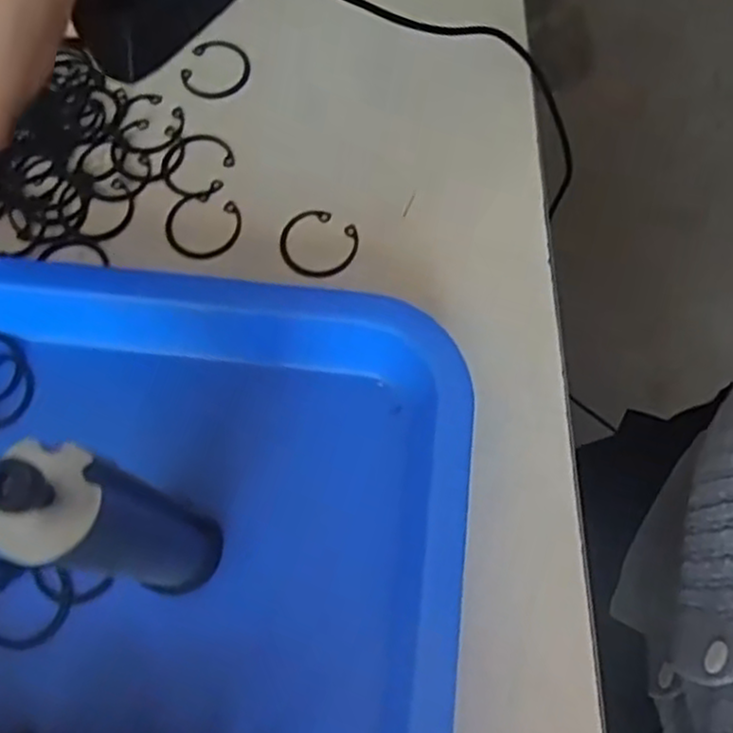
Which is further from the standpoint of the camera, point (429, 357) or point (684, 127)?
point (684, 127)

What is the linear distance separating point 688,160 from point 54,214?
1287mm

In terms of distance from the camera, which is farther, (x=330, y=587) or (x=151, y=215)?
(x=151, y=215)

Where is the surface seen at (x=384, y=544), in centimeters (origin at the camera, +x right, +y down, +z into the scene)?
(0.8, 7.4, 30.9)

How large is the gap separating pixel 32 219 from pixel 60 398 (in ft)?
0.306

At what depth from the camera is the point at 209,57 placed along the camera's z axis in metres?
0.388

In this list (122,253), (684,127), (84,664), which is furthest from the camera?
(684,127)

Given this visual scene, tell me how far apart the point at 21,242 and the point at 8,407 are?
84 mm

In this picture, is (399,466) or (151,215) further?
(151,215)

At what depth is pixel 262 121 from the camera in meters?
0.371

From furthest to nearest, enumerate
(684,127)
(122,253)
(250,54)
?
(684,127) > (250,54) > (122,253)

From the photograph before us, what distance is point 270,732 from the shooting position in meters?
0.278

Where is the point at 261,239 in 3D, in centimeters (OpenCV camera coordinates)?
(-4.9, -6.0, 34.9)

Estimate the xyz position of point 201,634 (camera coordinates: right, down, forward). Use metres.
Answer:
(-0.066, 0.107, 0.297)

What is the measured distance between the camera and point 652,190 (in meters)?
1.413

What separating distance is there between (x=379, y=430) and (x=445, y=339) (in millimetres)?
52

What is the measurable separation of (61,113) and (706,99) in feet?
4.027

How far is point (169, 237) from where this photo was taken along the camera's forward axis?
35.0 centimetres

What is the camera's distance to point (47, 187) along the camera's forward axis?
36.0 cm

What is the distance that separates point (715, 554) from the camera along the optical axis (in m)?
0.265

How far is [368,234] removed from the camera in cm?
34.9

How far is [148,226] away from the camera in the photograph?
35.1cm

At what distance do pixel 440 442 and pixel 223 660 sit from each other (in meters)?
0.122
